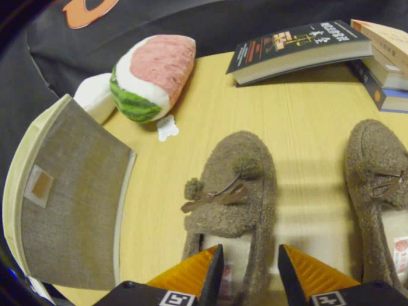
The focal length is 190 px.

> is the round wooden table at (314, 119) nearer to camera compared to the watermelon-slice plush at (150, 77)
yes
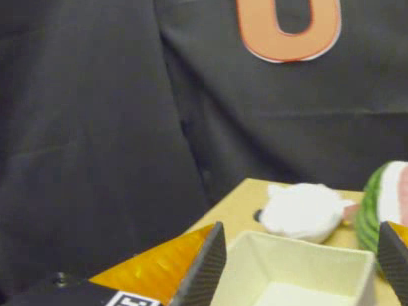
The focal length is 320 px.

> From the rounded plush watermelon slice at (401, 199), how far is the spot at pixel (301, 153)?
approx. 454 mm
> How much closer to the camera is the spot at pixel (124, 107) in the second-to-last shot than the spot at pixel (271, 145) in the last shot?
628 mm
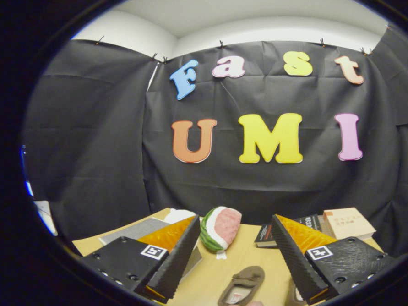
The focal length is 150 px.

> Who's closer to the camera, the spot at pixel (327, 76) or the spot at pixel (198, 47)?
the spot at pixel (327, 76)
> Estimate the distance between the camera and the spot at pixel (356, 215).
approx. 268 mm
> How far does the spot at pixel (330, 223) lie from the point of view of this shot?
approx. 311 mm
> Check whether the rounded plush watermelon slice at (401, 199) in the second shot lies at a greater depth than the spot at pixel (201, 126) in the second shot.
no
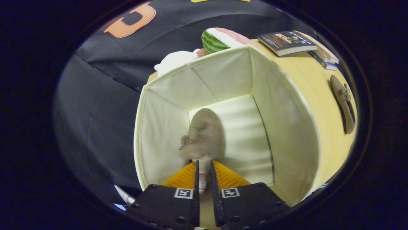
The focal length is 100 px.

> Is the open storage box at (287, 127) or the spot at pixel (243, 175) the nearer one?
the open storage box at (287, 127)
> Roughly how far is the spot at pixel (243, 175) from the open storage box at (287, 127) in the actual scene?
approx. 156 mm
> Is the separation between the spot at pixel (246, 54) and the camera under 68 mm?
no
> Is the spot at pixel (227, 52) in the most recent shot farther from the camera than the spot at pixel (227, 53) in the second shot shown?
no
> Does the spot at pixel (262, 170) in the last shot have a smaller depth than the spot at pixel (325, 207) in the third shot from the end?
yes
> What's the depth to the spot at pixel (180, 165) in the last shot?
approx. 160 mm
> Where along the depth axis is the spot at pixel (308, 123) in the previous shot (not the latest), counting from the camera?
approx. 627 mm
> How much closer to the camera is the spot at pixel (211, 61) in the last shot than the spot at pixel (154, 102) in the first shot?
165 mm
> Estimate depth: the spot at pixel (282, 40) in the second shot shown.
approx. 783 mm
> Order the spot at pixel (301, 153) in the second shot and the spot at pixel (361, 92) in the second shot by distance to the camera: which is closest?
the spot at pixel (361, 92) in the second shot
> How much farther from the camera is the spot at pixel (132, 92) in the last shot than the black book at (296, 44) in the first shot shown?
339 mm
